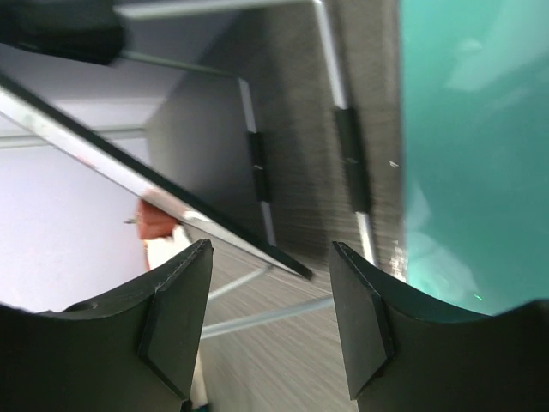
I'm trying to figure out if the spot at pixel (285,316) or the spot at pixel (251,339) is closer to the camera. Which? Tell me briefly.
Answer: Going with the spot at pixel (285,316).
What is the Euclidean distance between the spot at pixel (285,316) and the spot at pixel (357,215)? Tell me briefly.
Answer: About 13.7 cm.
How far away does the spot at pixel (495,307) sit from the point where this was shot? Tell me briefly.
Answer: Looks like 12.1 cm.
How far away does the spot at pixel (288,336) sit from the point where this was shot? Tell me briefly.
Answer: Looks like 27.8 cm.
For this image, determine the depth of the spot at pixel (404,257). Tell me briefly.
Answer: That's 15.5 cm.
Estimate the distance between the camera and the spot at pixel (357,215). Tell me briefly.
Answer: Roughly 17.5 cm from the viewpoint.
